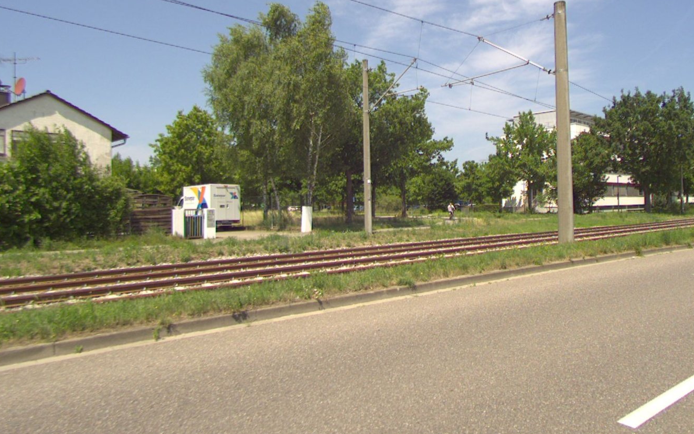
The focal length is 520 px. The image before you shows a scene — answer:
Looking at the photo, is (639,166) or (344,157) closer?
(344,157)

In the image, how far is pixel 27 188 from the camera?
1919 cm

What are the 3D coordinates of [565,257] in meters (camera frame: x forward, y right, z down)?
(10.46, 4.48, 0.80)

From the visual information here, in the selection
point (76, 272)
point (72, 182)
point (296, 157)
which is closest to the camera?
point (76, 272)

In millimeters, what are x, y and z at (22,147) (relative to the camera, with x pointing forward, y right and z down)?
(19327, -11558, -2403)

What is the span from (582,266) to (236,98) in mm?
23949

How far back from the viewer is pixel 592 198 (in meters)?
59.0

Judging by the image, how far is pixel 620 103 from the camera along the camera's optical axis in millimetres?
55444

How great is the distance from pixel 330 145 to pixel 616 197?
58461mm

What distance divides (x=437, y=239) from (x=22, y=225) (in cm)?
1582

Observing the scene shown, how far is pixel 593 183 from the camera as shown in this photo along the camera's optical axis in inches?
2281

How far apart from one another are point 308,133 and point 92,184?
1281 cm

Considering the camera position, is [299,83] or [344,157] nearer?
[299,83]

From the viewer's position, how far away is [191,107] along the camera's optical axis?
2191 inches

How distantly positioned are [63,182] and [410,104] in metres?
20.1

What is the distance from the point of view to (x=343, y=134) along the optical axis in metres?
30.1

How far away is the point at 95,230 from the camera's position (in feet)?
68.5

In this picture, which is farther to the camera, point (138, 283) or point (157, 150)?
point (157, 150)

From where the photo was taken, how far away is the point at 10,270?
12.9 metres

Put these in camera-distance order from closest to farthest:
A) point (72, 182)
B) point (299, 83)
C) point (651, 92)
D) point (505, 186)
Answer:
1. point (72, 182)
2. point (299, 83)
3. point (651, 92)
4. point (505, 186)

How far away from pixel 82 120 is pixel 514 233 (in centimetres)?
2328

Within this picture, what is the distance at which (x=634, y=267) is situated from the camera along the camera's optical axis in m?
9.92

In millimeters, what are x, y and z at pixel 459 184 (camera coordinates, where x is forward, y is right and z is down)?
(76175, 16702, -4639)
